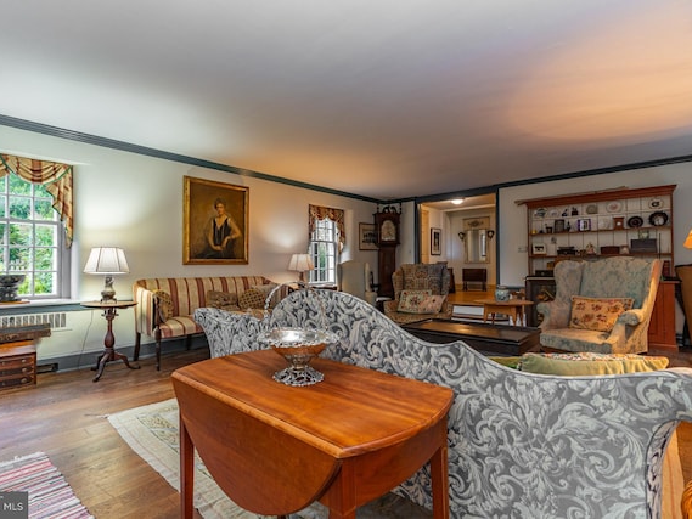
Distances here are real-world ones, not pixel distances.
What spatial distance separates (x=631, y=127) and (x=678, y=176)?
1906 mm

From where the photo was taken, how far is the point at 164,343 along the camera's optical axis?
424 centimetres

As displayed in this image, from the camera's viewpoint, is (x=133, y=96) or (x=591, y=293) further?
(x=591, y=293)

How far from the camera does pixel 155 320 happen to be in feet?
12.0

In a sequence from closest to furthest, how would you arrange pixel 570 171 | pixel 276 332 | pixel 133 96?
pixel 276 332
pixel 133 96
pixel 570 171

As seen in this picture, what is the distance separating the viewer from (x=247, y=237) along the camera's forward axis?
17.0 feet

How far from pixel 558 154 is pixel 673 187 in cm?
150

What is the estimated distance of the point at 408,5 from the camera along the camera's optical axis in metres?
1.91

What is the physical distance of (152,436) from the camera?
2.23 meters

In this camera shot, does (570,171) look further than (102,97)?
Yes

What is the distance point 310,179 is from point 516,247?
3.43 m

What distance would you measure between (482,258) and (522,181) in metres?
4.92

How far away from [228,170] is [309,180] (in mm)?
1340

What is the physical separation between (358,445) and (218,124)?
3.39m

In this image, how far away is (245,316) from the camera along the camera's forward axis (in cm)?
187

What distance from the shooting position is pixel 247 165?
4.99m

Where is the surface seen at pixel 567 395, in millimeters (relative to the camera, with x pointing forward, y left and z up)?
(979, -556, -343)

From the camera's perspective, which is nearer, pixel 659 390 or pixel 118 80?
pixel 659 390

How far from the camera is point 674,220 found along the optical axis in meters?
5.02

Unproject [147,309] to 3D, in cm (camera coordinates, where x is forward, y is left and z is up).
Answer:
(374, 198, -50)

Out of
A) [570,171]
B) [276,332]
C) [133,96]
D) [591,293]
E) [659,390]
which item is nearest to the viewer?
[659,390]

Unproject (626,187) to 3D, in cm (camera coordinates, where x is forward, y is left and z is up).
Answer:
(524, -376, 96)

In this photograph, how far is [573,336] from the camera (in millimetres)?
3268
